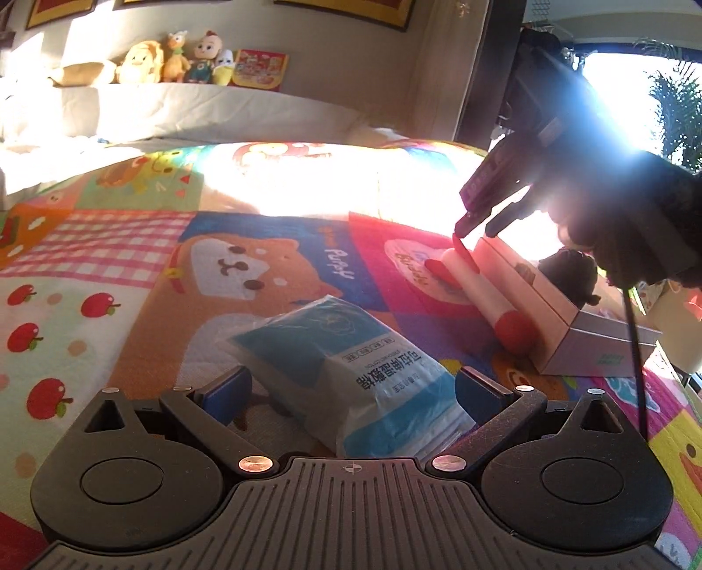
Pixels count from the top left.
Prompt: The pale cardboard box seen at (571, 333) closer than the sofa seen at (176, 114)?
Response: yes

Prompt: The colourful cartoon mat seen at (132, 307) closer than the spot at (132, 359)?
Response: no

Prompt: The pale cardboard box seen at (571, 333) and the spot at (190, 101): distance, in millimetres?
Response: about 1552 millimetres

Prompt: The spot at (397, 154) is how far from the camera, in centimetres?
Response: about 47.6 centimetres

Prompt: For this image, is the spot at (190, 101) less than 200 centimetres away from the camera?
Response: yes

